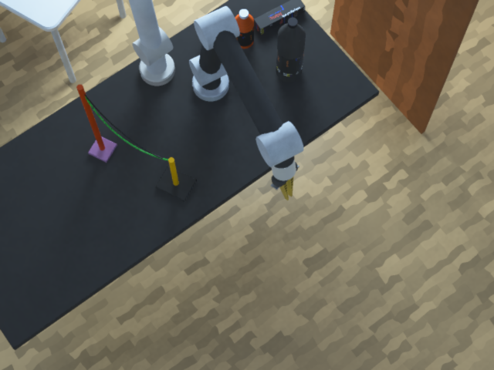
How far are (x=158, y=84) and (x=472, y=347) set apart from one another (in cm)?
158.2

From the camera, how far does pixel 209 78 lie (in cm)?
296.1

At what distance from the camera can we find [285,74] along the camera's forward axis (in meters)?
3.071

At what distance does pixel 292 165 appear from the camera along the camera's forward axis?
2.608m

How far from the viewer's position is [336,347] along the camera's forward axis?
11.740 ft

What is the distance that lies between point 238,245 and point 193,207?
810mm

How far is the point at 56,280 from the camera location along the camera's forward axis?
286.5 cm

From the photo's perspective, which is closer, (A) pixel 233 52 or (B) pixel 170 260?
(A) pixel 233 52

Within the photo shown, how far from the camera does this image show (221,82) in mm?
3078

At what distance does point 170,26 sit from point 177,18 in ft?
0.179

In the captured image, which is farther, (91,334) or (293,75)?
(91,334)

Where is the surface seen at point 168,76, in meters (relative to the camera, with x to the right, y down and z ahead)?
(-0.261, -0.361, 3.089)

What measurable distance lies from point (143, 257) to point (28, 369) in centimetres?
96.0

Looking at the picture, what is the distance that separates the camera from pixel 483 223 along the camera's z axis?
12.342ft

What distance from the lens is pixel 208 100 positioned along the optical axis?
3082mm

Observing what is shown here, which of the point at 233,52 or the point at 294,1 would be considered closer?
the point at 233,52

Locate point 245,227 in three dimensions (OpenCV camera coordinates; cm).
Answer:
(-0.8, 17.4, 375.9)
